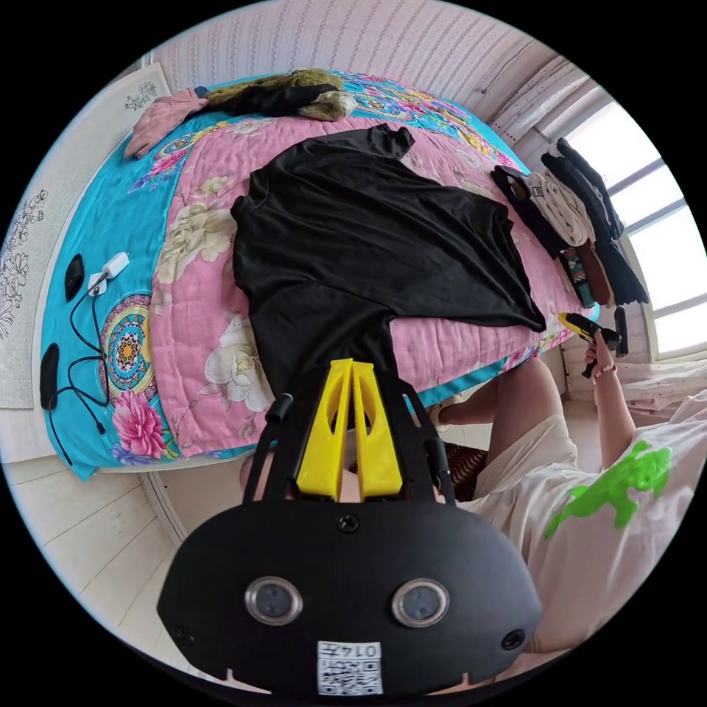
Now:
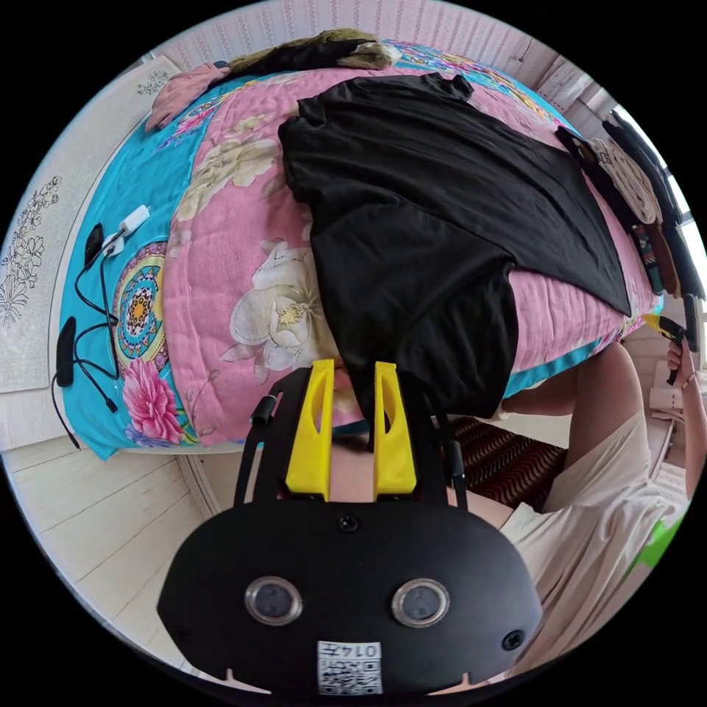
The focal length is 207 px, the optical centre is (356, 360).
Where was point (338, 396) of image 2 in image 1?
hidden
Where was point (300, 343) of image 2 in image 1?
[251, 383]
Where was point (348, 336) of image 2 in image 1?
[281, 378]
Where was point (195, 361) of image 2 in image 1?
[179, 394]
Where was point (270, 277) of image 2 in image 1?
[231, 338]
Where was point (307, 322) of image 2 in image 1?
[255, 368]
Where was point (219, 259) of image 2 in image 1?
[195, 322]
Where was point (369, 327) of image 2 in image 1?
[294, 372]
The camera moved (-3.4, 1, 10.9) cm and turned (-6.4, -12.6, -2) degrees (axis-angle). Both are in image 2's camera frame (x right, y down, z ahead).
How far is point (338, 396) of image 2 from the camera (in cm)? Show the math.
Same point in image 1: hidden, so can't triangulate
Depth by eye ~ 19.2 cm
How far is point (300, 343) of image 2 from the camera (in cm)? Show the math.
Same point in image 1: (251, 383)
Lens distortion: too large to triangulate
Depth by eye ~ 17.6 cm
